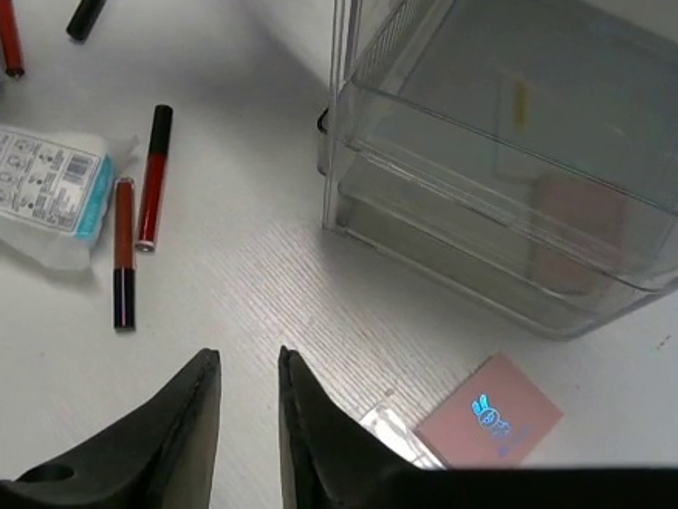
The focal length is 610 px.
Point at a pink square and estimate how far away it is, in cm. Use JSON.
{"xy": [496, 418], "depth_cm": 35.8}
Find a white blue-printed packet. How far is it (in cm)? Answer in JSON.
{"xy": [34, 187], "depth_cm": 38.0}
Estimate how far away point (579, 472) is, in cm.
3.4
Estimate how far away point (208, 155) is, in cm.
42.3
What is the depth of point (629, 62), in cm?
40.4
